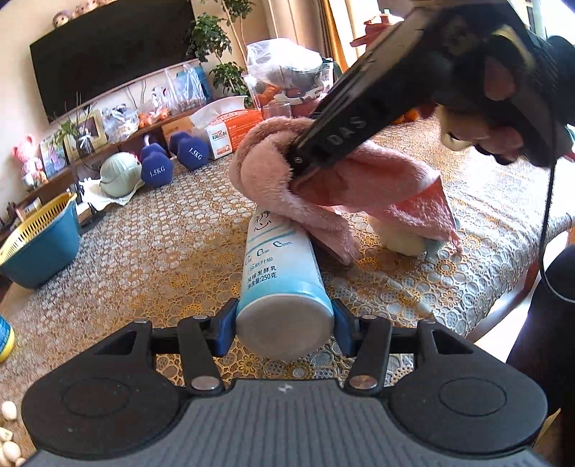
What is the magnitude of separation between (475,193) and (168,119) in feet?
5.436

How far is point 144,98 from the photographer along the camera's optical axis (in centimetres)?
152.9

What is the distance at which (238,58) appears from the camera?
154.3cm

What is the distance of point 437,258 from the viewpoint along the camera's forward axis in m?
0.204

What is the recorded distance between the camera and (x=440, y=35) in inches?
2.63

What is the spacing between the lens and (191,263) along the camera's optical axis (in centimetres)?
26.1

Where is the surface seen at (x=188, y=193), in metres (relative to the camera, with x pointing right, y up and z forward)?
(-0.154, 0.073, 0.406)

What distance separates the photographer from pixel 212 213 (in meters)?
0.335

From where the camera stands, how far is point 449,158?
353 millimetres

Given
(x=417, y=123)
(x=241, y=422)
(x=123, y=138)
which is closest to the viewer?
(x=241, y=422)

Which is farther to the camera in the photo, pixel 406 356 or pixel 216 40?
pixel 216 40

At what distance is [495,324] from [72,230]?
1.016 metres

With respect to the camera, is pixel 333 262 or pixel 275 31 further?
pixel 275 31

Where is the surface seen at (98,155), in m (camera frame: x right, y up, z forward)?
(-1.180, 0.534, 1.343)

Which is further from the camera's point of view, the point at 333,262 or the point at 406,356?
the point at 333,262

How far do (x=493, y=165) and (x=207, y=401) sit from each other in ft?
1.517

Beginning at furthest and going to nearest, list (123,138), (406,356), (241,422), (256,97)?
1. (123,138)
2. (256,97)
3. (406,356)
4. (241,422)

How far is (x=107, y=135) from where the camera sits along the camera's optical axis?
1.301 meters

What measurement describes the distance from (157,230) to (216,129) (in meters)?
0.253

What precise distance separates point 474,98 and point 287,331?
13.7 cm

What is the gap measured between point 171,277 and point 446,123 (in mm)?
259

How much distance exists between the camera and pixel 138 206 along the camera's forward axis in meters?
0.415

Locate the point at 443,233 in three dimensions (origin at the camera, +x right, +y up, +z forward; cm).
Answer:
(12.1, 0.4, 17.9)
